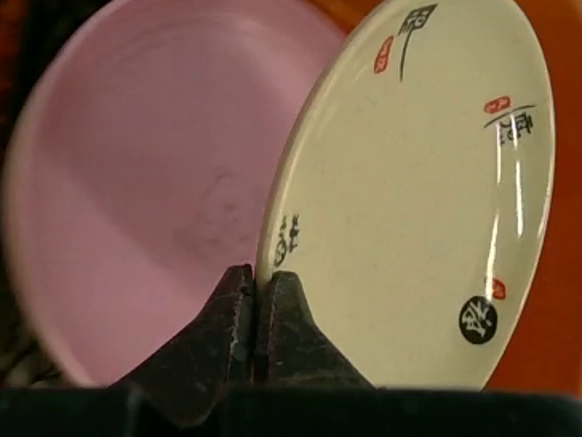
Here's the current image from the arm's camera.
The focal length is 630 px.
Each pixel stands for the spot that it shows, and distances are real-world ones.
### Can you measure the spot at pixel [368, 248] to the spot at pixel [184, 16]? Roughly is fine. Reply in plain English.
The direct distance between the spot at pixel [368, 248] and the spot at pixel [184, 16] works out to 5 in.

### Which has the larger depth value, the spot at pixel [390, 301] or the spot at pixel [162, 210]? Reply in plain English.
Between the spot at pixel [162, 210] and the spot at pixel [390, 301], the one that lies farther from the camera is the spot at pixel [162, 210].

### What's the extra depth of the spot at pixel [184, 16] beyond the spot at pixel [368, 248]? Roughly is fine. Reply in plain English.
Behind the spot at pixel [368, 248], at a greater camera distance, sits the spot at pixel [184, 16], by 3 in.

